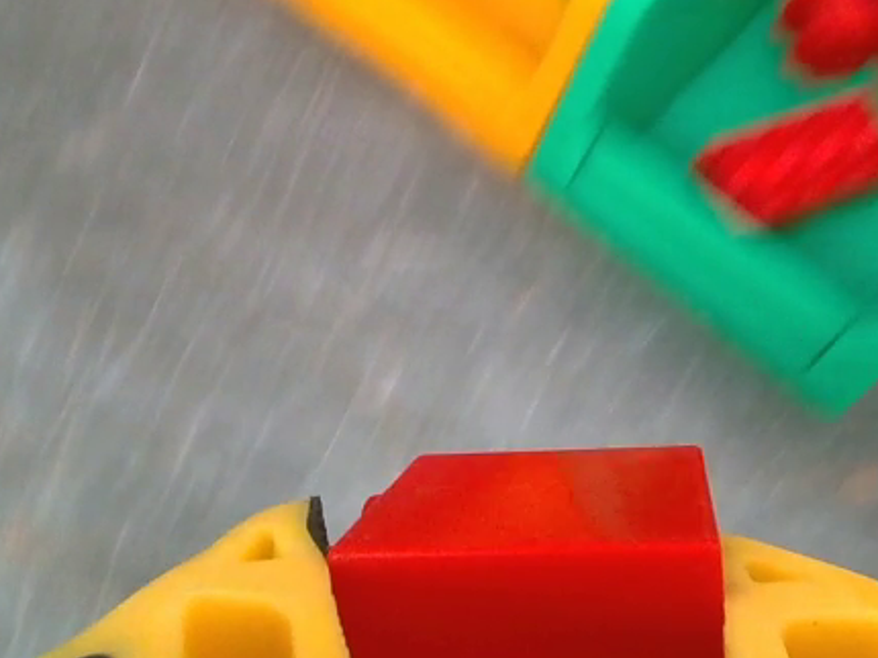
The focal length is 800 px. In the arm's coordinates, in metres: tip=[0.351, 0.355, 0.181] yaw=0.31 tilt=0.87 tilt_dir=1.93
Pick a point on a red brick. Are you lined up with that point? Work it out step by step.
Red brick: at (531, 591)
Going straight down, the gripper lands at: (552, 569)
Gap right in the image ≈ 0.000 m
Gap up in the image ≈ -0.003 m
Image right, in the arm's axes = (cos(yaw), sin(yaw)) = (cos(0.31), sin(0.31)) = (0.952, 0.305)
Image up, in the arm's axes = (-sin(yaw), cos(yaw)) = (-0.305, 0.952)
Move = gap right × image right + gap up × image up = 0.000 × (0.952, 0.305) + (-0.003) × (-0.305, 0.952) = (0.001, -0.003) m
Target = tip + move = (0.351, 0.355) + (0.001, -0.003) = (0.352, 0.352) m
Distance to move = √(0.001² + (-0.003)²) = 0.003 m
Lined up (within 0.02 m)? 0.003 < 0.02, so yes
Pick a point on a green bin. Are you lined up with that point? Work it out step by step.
Green bin: at (746, 297)
Going straight down, the gripper lands at: (552, 569)
Gap right in the image ≈ 0.049 m
Gap up in the image ≈ 0.081 m
Image right, in the arm's axes = (cos(yaw), sin(yaw)) = (cos(0.31), sin(0.31)) = (0.952, 0.305)
Image up, in the arm's axes = (-sin(yaw), cos(yaw)) = (-0.305, 0.952)
Move = gap right × image right + gap up × image up = 0.049 × (0.952, 0.305) + 0.081 × (-0.305, 0.952) = (0.022, 0.092) m
Target = tip + move = (0.351, 0.355) + (0.022, 0.092) = (0.373, 0.447) m
Distance to move = √(0.022² + 0.092²) = 0.095 m
Lined up (within 0.02 m)? 0.095 ≥ 0.02, so no
